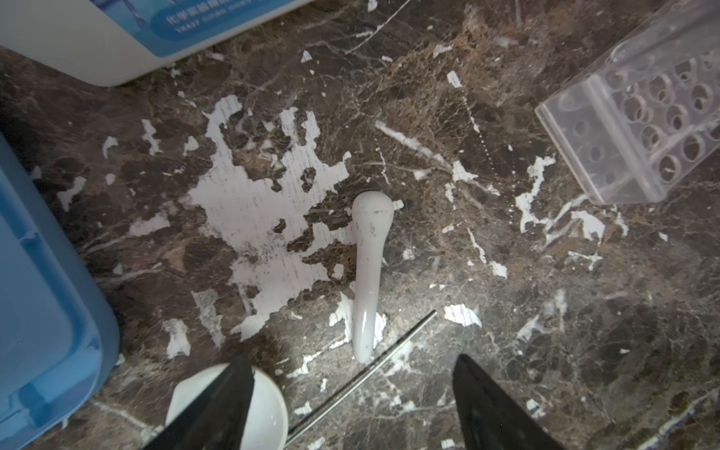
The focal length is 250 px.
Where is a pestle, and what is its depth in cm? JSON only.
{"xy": [373, 211], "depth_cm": 13.9}
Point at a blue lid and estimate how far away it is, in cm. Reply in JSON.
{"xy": [58, 324], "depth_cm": 14.7}
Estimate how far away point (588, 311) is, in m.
0.176
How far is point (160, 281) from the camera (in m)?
0.156
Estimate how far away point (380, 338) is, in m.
0.167
